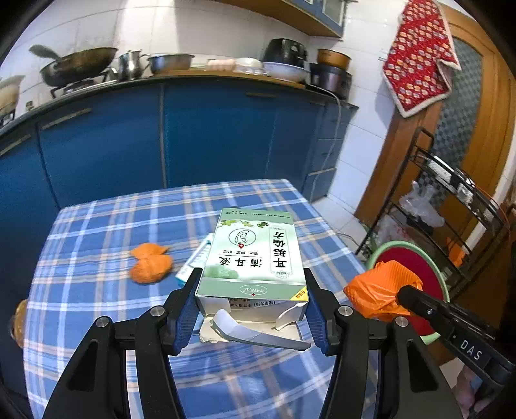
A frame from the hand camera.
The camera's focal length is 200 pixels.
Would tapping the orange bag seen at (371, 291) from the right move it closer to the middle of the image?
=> Yes
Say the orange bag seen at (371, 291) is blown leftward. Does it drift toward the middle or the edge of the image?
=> The middle
